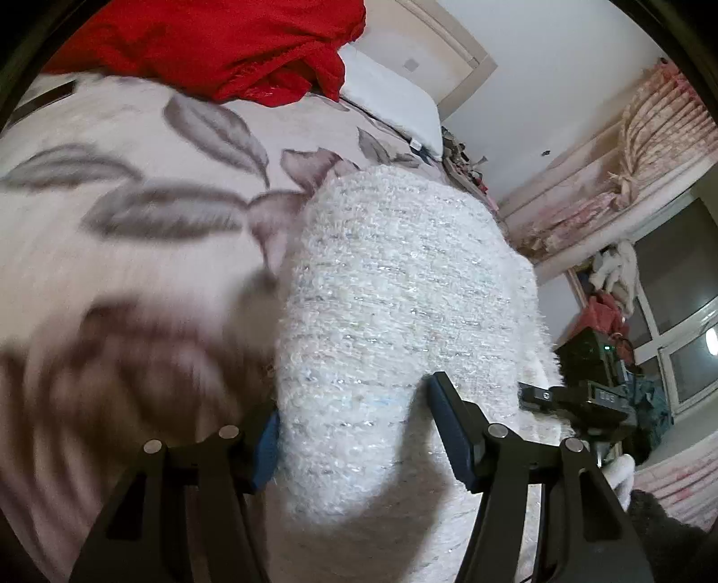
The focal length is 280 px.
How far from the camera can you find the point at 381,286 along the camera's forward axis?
0.119 meters

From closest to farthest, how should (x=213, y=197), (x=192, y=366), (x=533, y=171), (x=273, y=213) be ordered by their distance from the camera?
(x=192, y=366) < (x=213, y=197) < (x=273, y=213) < (x=533, y=171)

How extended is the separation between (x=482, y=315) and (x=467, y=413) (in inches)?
2.85

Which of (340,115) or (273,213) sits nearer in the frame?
(273,213)

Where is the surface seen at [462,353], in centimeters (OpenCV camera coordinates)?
(4.9, 2.4, 12.7)

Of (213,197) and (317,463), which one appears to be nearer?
(317,463)

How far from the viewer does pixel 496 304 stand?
15.0cm

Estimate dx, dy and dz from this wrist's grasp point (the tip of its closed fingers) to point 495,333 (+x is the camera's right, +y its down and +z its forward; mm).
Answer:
(75, -18, 11)

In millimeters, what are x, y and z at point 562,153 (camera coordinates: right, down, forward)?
(1231, -930, 1163)

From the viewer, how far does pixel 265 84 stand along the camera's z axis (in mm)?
391

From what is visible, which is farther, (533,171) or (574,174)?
(533,171)

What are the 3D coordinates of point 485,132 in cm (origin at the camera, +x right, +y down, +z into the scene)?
(66.7, -93.6, 116.6)

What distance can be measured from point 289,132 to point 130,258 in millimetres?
392

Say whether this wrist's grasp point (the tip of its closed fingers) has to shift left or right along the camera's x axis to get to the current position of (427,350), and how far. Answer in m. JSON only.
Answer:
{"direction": "right", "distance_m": 0.029}

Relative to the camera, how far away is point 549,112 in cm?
100.6

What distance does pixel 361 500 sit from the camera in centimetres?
8.6

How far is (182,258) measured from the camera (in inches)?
9.06

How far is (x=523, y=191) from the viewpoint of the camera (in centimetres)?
131.0

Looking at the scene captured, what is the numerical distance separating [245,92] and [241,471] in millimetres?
572

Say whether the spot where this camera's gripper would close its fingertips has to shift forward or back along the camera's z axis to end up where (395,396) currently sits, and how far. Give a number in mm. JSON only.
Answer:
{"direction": "back", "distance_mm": 25}

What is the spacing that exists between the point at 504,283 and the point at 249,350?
22.3 centimetres

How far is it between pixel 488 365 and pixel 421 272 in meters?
0.061

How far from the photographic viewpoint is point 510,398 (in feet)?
0.431

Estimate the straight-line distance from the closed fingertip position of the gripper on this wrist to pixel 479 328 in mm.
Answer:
67

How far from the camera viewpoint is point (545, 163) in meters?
1.283

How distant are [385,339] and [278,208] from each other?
30.7 cm

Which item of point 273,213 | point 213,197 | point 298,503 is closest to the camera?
point 298,503
